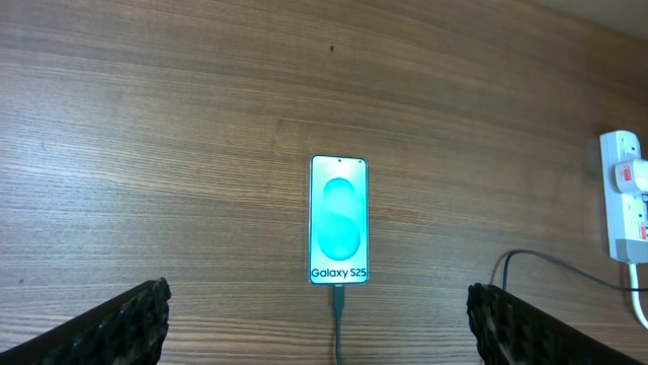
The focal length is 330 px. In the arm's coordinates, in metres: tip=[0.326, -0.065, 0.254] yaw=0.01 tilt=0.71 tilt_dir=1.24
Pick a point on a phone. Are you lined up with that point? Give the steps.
Phone: at (338, 219)
Spot straight below the gripper: (253, 264)
Offset right in the picture: about 0.094 m
Offset up in the picture: about 0.050 m
Picture right, in the arm's axes = (cos(yaw), sin(yaw)) = (cos(0.01), sin(0.01)) = (1.000, 0.010)
Picture up, in the arm's axes = (-sin(yaw), cos(yaw)) = (-0.010, 1.000)
Move = offset right * picture right + offset up * picture up = 0.094 * (1.000, 0.010) + 0.050 * (-0.010, 1.000) = (0.093, 0.051) m
New position = tip + move = (0.326, -0.065) + (0.093, 0.051) = (0.419, -0.014) m
Distance to move = sqrt(0.093^2 + 0.051^2) = 0.106 m
Lined up (within 0.02 m)? 0.106 >= 0.02, so no
